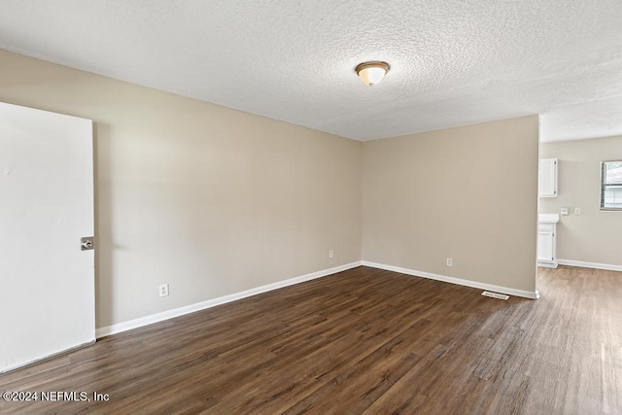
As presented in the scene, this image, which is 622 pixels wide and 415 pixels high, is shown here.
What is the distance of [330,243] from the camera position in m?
5.23

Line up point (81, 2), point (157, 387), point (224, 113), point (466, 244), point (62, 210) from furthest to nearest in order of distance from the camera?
point (466, 244) → point (224, 113) → point (62, 210) → point (157, 387) → point (81, 2)

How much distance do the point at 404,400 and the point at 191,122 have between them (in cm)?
345

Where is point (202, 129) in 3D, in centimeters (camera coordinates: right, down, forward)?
(-134, -96, 349)

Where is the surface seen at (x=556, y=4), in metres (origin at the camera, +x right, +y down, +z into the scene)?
(1.49, -1.23, 1.72)

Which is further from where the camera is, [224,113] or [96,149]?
[224,113]

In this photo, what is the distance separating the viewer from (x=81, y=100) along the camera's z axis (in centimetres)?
266

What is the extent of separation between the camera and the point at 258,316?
3.31 metres

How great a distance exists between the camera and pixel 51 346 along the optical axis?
2414 millimetres

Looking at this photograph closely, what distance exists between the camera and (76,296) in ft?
8.34

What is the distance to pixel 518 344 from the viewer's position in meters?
2.70

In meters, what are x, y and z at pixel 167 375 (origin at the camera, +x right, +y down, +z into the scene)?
(-1.12, 1.31, 2.20)

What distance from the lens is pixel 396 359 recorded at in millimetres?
2436

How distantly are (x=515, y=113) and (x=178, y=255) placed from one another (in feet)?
15.5

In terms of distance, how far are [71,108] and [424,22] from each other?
121 inches

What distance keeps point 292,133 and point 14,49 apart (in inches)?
121

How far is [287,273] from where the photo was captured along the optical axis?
4492 mm

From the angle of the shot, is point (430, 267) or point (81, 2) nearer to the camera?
point (81, 2)

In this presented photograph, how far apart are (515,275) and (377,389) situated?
3176mm

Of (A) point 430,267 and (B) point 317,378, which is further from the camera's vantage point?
(A) point 430,267

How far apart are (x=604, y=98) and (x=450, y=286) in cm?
304

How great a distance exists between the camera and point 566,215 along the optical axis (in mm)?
5902

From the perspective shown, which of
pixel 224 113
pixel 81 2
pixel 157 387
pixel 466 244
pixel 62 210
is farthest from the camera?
pixel 466 244
